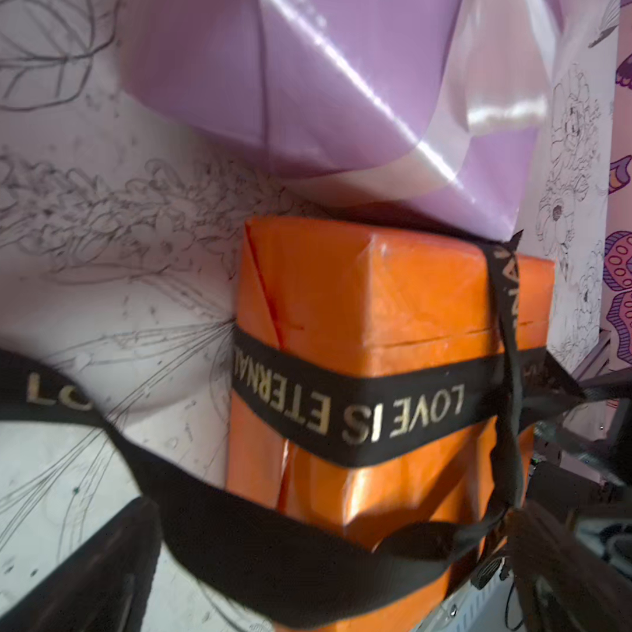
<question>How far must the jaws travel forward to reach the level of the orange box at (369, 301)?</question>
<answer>Around 0.033 m forward.</answer>
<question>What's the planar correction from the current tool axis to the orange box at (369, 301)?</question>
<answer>Shift 0.009 m right and 0.040 m up.</answer>
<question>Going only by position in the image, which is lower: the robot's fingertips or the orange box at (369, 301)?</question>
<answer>In the image, the robot's fingertips appear lower than the orange box at (369, 301).</answer>
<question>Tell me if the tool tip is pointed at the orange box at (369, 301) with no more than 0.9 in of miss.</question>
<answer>no</answer>
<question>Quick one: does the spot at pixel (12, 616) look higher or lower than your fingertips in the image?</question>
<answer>The spot at pixel (12, 616) is lower in the image.</answer>
